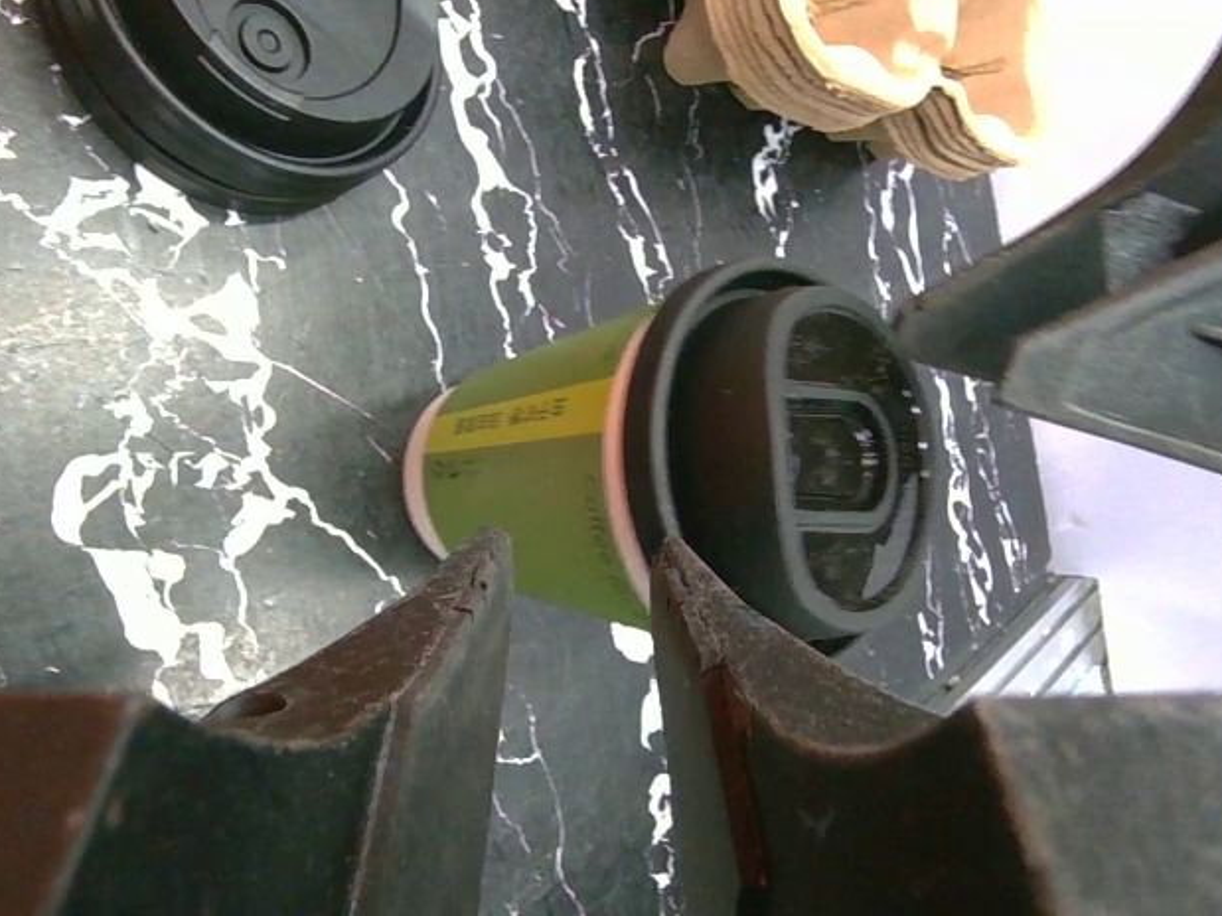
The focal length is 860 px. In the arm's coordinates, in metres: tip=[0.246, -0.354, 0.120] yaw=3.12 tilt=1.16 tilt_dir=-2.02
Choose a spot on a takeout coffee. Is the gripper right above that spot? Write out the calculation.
Takeout coffee: pixel (537, 472)
Where the gripper would land: (306, 548)
Offset right in the image ≈ 0.018 m
Offset up in the image ≈ 0.016 m
Image right, in the arm's axes = (cos(yaw), sin(yaw)) = (cos(3.12), sin(3.12)) = (-1.000, 0.022)
Image up, in the arm's axes = (-sin(yaw), cos(yaw)) = (-0.022, -1.000)
Move = offset right × image right + offset up × image up = 0.018 × (-1.000, 0.022) + 0.016 × (-0.022, -1.000) = (-0.018, -0.016) m
Goal = tip + move = (0.246, -0.354) + (-0.018, -0.016) = (0.228, -0.370) m
Distance to move = √((-0.018)² + (-0.016)²) = 0.024 m
Lined up (within 0.02 m)? 0.024 ≥ 0.02, so no
